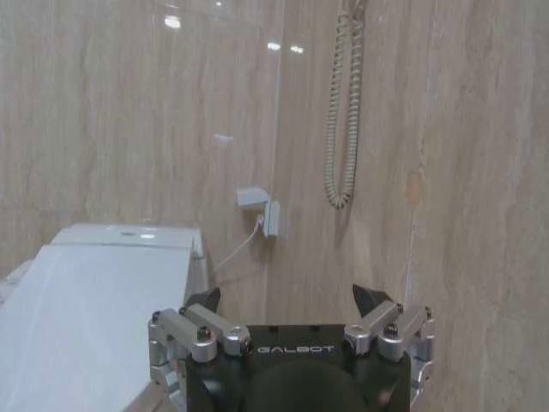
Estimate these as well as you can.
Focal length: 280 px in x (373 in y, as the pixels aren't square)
Compared with the spot at pixel 481,321, is the spot at pixel 16,204 closer to the camera?
A. No
B. Yes
A. No
Of the two, the spot at pixel 71,208 and the spot at pixel 360,65, which is closest to the camera?
A. the spot at pixel 71,208
B. the spot at pixel 360,65
B. the spot at pixel 360,65
I want to know how far the spot at pixel 81,204 is from the camera.
A. 191.7 centimetres
B. 95.0 centimetres
B. 95.0 centimetres
Is the separation between the spot at pixel 233,93 and the camera under 40 centimetres?
A. No
B. Yes
A. No
How far away does the spot at pixel 17,78 sit from the point where this was shot?
A. 89.5 centimetres
B. 21.6 centimetres
C. 10.6 centimetres
D. 44.0 centimetres
A. 89.5 centimetres
Please compute the straight-line distance between the spot at pixel 71,208 and the spot at pixel 233,93.
A. 9.2 centimetres
B. 33.6 centimetres
C. 64.0 centimetres
D. 17.6 centimetres
C. 64.0 centimetres
